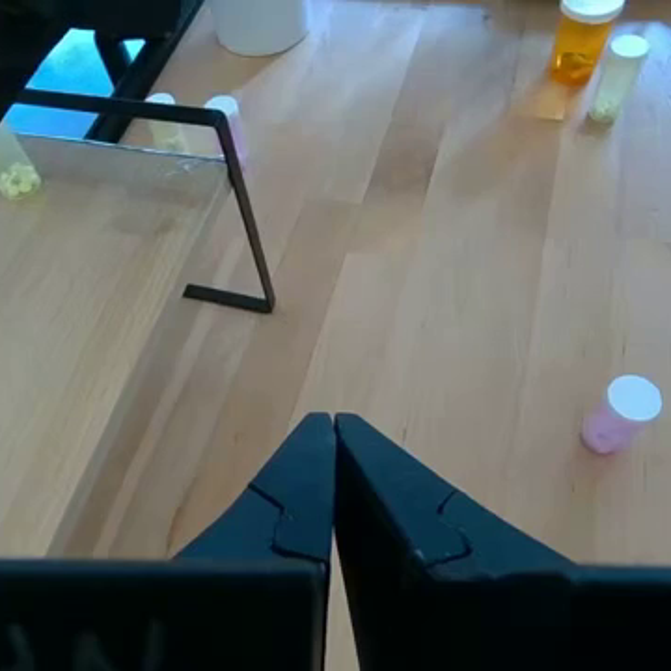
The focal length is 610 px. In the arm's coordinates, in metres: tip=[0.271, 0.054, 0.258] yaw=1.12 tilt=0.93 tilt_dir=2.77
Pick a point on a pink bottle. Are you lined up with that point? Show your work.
Pink bottle: pixel (630, 409)
Where the gripper would land if lowered vertically: (353, 638)
Offset right in the image ≈ 0.152 m
Offset up in the image ≈ 0.096 m
Image right, in the arm's axes = (cos(yaw), sin(yaw)) = (cos(1.12), sin(1.12)) = (0.436, 0.900)
Image up, in the arm's axes = (-sin(yaw), cos(yaw)) = (-0.900, 0.436)
Move = offset right × image right + offset up × image up = 0.152 × (0.436, 0.900) + 0.096 × (-0.900, 0.436) = (-0.020, 0.179) m
New position = tip + move = (0.271, 0.054) + (-0.020, 0.179) = (0.251, 0.233) m
Length of the move = √((-0.020)² + 0.179²) = 0.180 m
Lined up (within 0.02 m)? 0.180 ≥ 0.02, so no
